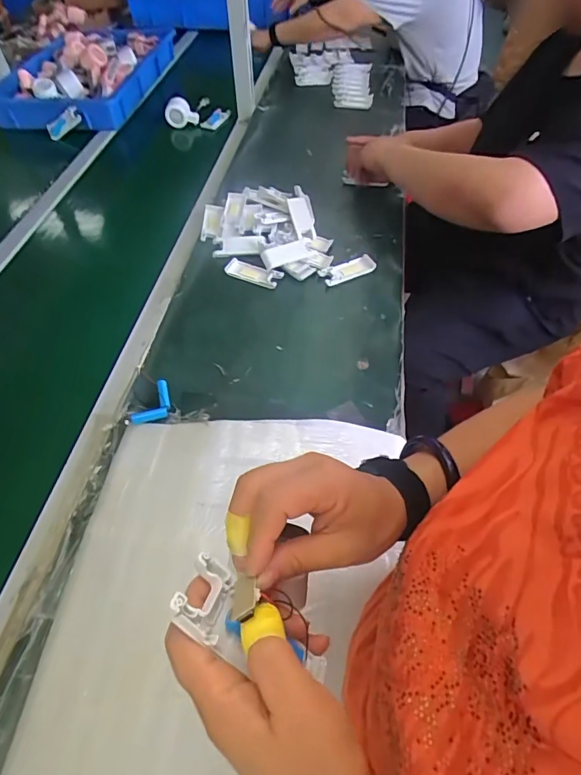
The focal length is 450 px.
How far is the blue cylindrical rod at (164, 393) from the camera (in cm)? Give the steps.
Edges: (163, 379), (166, 409)
True size ~ 4.5 cm
Apparent size = sqrt((166 - 163)**2 + (409 - 379)**2) = 30 px
Depth = focal length * true size / apparent size = 450 * 4.5 / 30 = 67.5 cm
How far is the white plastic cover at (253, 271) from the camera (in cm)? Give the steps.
Edges: (225, 265), (277, 281)
True size ~ 10.1 cm
Apparent size = sqrt((277 - 225)**2 + (281 - 265)**2) = 54 px
Depth = focal length * true size / apparent size = 450 * 10.1 / 54 = 84.2 cm
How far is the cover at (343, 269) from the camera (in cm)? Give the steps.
Edges: (324, 280), (375, 261)
True size ~ 10.1 cm
Apparent size = sqrt((375 - 324)**2 + (280 - 261)**2) = 54 px
Depth = focal length * true size / apparent size = 450 * 10.1 / 54 = 84.2 cm
